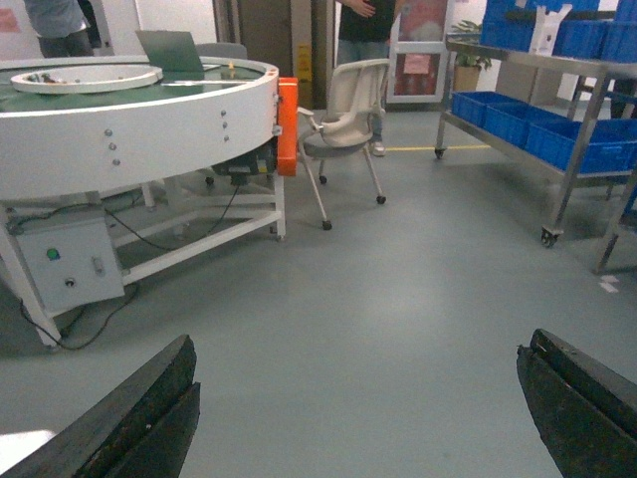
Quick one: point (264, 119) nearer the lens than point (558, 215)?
Yep.
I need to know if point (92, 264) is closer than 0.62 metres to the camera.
Nope.
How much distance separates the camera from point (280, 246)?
Around 2.11 metres.
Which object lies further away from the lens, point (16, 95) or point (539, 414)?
Point (16, 95), I'd say.
